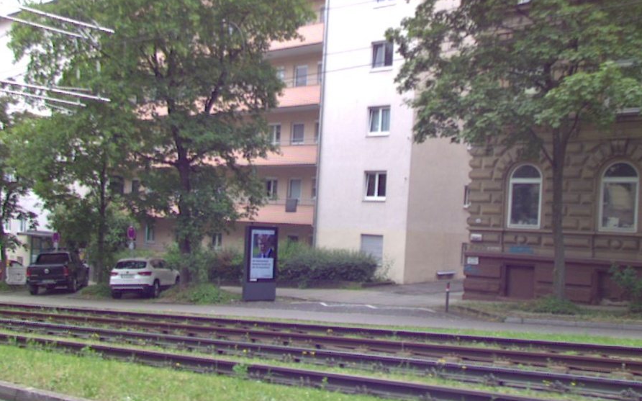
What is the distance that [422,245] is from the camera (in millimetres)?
31116

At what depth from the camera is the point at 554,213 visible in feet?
75.6

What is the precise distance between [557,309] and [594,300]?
4.27 meters

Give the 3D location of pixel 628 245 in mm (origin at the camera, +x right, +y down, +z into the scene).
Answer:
(9240, 1336, 21663)

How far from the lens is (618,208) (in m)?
27.1

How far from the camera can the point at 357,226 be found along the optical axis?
3175cm

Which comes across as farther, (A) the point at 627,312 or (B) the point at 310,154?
(B) the point at 310,154

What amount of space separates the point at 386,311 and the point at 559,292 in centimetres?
557

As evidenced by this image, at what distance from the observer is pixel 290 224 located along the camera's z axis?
112ft

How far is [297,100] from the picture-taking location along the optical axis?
34.5 m

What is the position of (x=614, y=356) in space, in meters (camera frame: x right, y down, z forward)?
(4.22, 2.19, 10.30)

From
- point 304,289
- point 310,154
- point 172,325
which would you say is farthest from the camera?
point 310,154

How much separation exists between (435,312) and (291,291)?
9640 mm

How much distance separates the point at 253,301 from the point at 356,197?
8.79m

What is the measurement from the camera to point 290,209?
112ft

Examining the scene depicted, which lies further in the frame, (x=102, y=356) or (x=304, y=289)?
(x=304, y=289)

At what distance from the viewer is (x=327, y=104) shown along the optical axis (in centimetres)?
3332

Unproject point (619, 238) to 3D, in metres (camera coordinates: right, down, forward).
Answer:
(9.06, 1.14, 21.91)

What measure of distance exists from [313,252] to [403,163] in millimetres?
5330

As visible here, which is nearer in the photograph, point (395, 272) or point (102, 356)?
point (102, 356)

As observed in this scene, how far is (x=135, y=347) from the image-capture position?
11.7 meters

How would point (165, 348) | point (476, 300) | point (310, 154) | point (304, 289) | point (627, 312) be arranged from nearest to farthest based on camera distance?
point (165, 348)
point (627, 312)
point (476, 300)
point (304, 289)
point (310, 154)

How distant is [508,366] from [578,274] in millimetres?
14191
